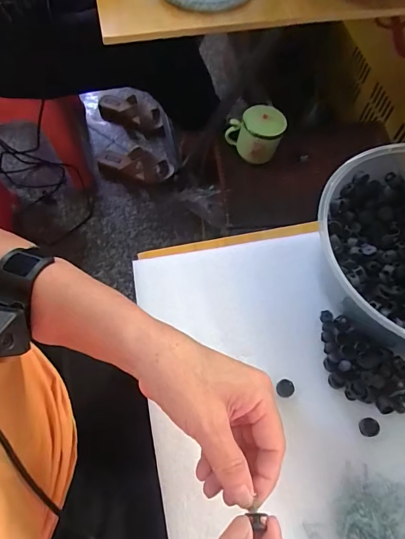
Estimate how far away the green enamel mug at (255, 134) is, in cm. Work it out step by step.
Endpoints: (270, 105), (243, 160)
Physical span ≈ 12.2 cm
Span in the image = √((270 - 243)² + (160 - 105)²) = 61 px
Focal length ≈ 390 px
Depth = focal length × physical span / span in the image = 390 × 12.2 / 61 = 78.0 cm
